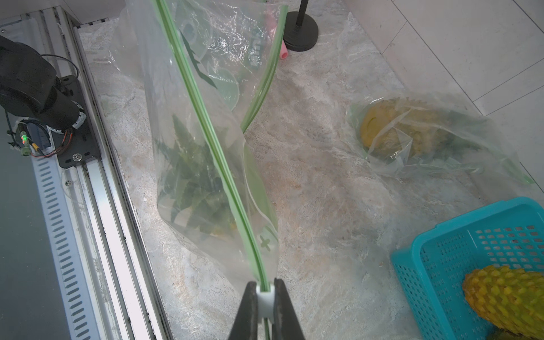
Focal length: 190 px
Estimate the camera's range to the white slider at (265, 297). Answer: 79 mm.
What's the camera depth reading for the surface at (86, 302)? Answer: 333 mm.
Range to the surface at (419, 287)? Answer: 306 mm.
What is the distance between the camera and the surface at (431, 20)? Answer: 415 mm.
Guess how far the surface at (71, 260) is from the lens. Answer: 348 mm.
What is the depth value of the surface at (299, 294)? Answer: 362 mm.
